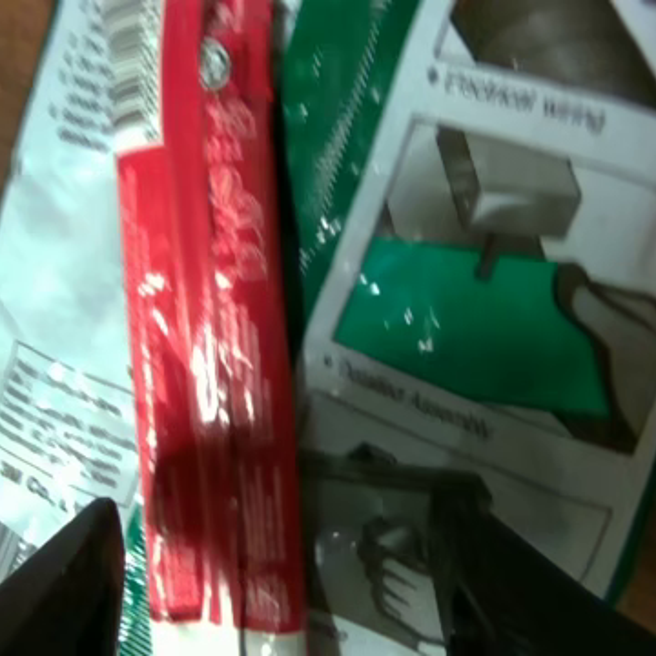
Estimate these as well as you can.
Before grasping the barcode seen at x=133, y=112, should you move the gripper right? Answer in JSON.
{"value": false}
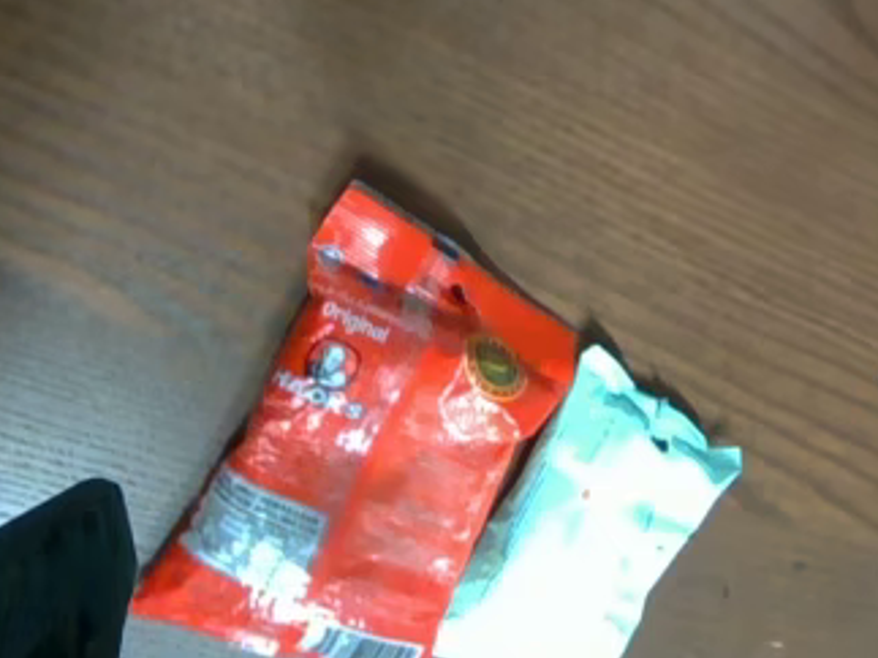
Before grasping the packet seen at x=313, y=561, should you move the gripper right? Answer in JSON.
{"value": false}
